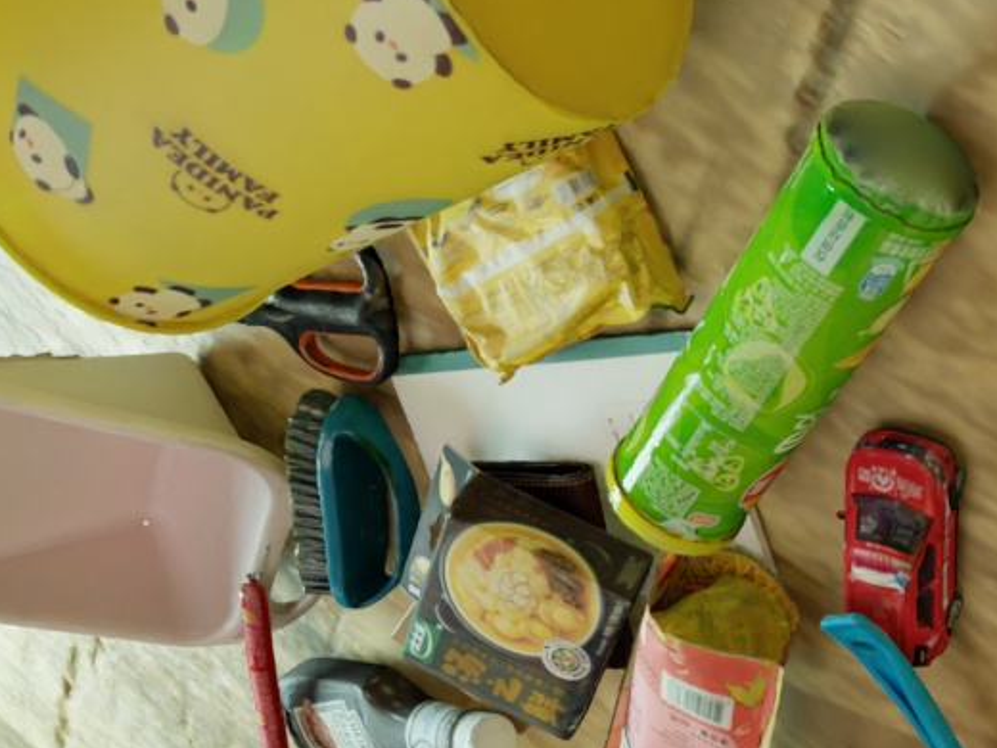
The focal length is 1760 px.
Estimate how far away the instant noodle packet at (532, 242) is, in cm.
83.0
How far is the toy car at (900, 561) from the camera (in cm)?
80.2
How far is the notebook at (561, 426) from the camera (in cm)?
92.1
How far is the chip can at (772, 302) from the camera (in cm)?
75.1
